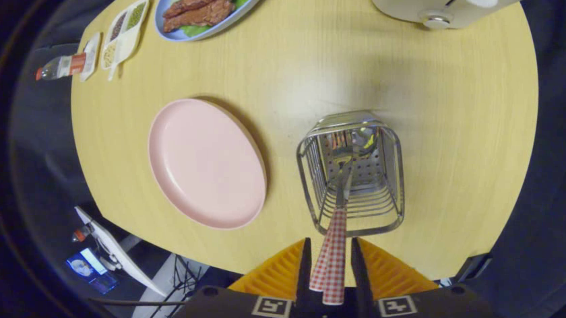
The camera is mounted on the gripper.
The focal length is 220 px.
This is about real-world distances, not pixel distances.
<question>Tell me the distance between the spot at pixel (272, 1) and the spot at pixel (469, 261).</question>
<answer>My estimate is 22.2 inches.</answer>
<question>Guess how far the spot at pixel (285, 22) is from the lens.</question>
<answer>It's 8.3 inches away.</answer>
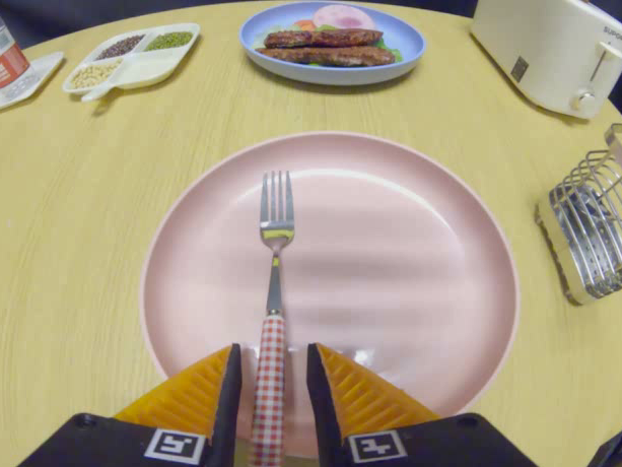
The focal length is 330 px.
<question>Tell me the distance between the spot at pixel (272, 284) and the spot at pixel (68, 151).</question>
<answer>My estimate is 9.3 inches.</answer>
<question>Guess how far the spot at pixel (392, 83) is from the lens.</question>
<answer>It's 11.2 inches away.</answer>
